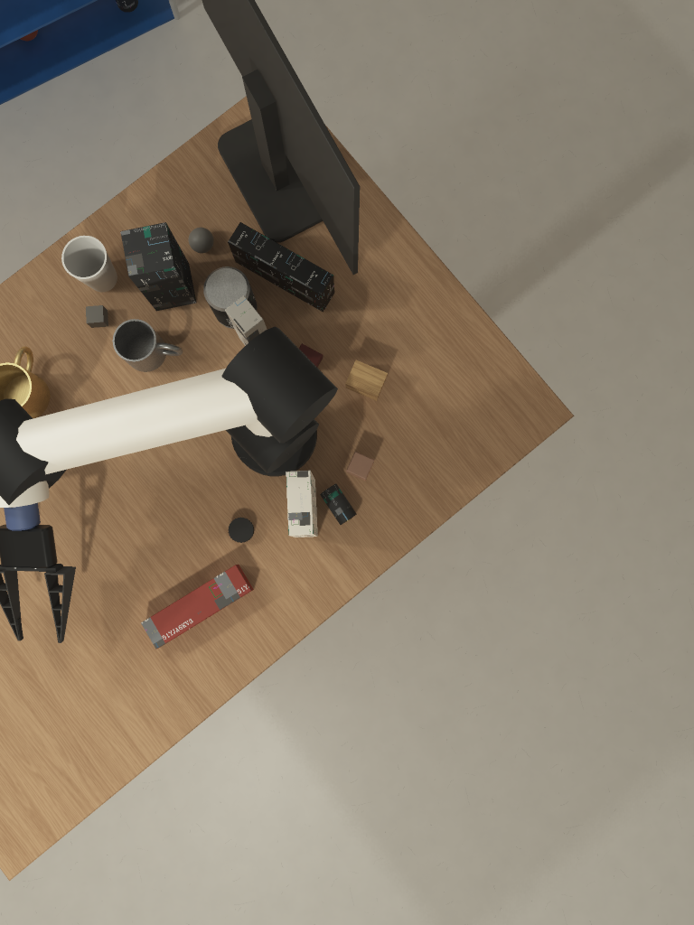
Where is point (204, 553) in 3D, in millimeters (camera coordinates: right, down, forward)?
(-237, 151, 1403)

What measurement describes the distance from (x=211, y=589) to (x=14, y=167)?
1547 millimetres

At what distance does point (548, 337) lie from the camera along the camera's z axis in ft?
7.381

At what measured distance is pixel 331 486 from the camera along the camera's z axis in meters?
1.382

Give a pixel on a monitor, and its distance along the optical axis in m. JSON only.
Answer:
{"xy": [280, 134], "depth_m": 1.284}

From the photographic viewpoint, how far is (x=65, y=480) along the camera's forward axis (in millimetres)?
1417

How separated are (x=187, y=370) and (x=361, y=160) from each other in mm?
1140

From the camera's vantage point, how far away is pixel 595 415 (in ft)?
7.305

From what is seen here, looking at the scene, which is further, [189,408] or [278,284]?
[278,284]

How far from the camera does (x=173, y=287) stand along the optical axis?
1.352 meters

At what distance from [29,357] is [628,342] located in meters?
1.537

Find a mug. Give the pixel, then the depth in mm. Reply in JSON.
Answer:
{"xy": [140, 343], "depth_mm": 1437}

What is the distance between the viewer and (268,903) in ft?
6.885

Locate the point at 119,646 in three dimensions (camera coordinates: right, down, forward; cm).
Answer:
(-37.3, 30.2, 138.7)

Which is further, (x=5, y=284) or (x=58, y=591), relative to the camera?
(x=5, y=284)

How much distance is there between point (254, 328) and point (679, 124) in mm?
1647

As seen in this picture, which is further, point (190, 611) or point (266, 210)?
point (266, 210)

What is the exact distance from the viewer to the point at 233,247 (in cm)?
137.5

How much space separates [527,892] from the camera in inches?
82.64
